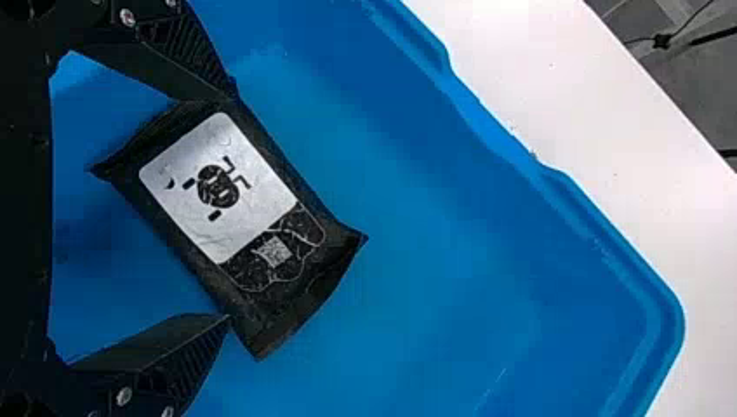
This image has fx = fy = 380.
> the labelled black packet @ (204, 174), width
Options: 77 mm | 158 mm | 37 mm | 327 mm
77 mm
> If I'm looking through this camera, how far away is the labelled black packet @ (204, 174)?
Options: 345 mm | 69 mm | 202 mm | 118 mm
202 mm
> how long is the labelled black packet @ (204, 174) actually, not in the image
Options: 135 mm | 81 mm
135 mm
